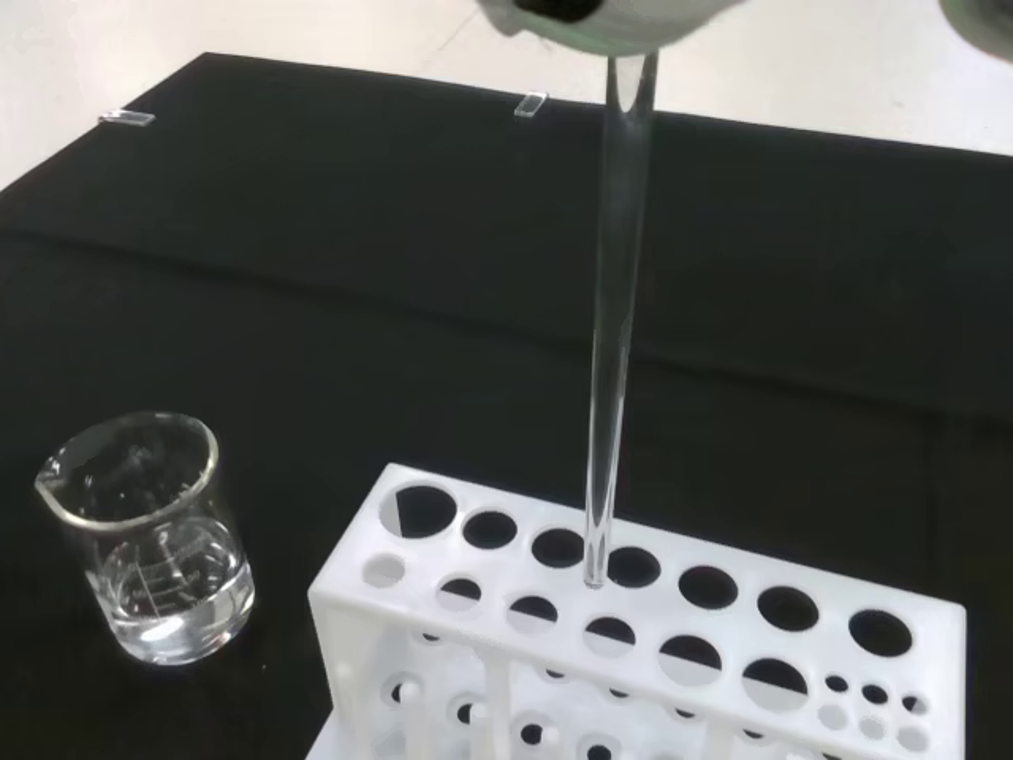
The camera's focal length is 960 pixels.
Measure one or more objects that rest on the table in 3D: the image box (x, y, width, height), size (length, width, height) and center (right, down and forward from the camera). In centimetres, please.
1. clear glass beaker: [35, 412, 220, 253]; [6.8, 6.5, 9.7]; [-15.3, 7.1, 43.1] cm

